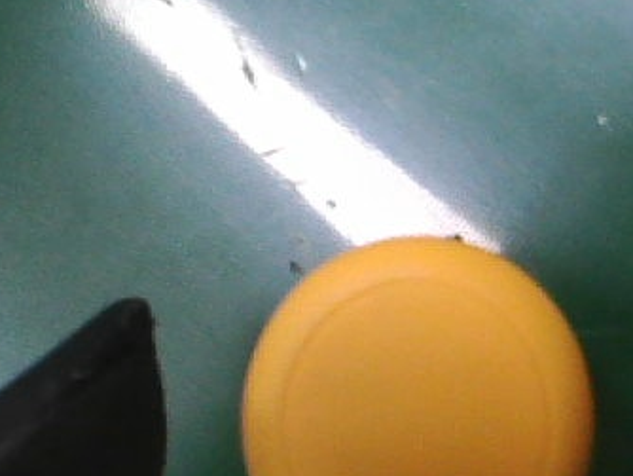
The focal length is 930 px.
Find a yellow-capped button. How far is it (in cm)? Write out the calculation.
Position in the image: (419, 404)
Edge pixels: (245, 412), (592, 412)
Apparent size = 592 - 245 = 347 px
Real size ≈ 4.6 cm
Depth = focal length · real size / apparent size = 930 · 4.6 / 347 = 12.3 cm
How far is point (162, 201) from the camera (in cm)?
17.7
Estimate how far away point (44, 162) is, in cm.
17.9
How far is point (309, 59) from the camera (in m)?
0.182
